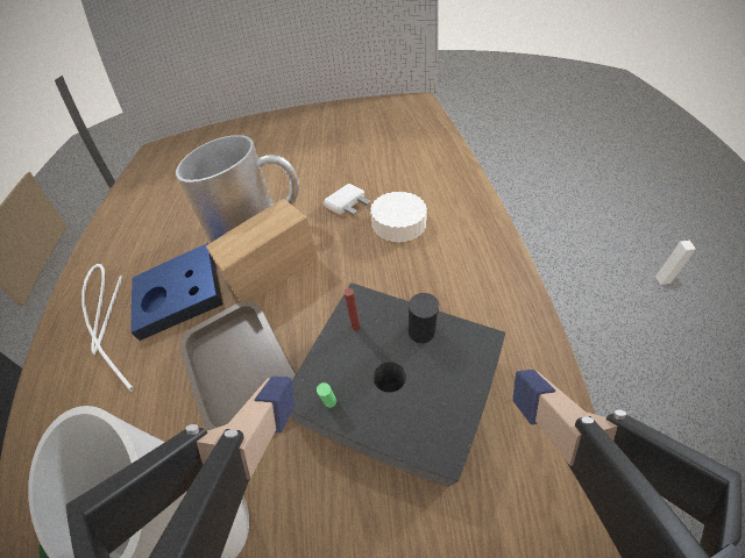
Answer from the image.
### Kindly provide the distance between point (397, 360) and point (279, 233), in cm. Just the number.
15

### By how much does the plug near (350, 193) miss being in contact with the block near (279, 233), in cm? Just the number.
5

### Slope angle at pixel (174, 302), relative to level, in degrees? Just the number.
0

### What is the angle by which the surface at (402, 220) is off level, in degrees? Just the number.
1

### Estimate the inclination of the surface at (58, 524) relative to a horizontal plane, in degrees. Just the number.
90

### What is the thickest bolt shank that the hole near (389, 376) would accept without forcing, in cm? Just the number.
2

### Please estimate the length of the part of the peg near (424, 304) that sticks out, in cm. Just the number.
3

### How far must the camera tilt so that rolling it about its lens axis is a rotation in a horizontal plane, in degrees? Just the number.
39

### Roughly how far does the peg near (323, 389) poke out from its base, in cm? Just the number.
2

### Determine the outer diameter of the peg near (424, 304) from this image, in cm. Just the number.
2

